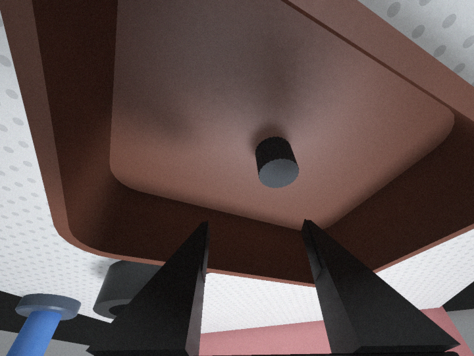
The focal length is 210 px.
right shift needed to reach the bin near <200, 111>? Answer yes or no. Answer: no
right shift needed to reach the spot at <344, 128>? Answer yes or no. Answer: yes
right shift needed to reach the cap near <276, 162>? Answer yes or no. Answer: yes
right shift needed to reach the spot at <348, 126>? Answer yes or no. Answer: yes
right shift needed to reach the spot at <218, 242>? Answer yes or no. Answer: no
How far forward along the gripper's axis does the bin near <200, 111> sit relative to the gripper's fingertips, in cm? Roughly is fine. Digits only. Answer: 5
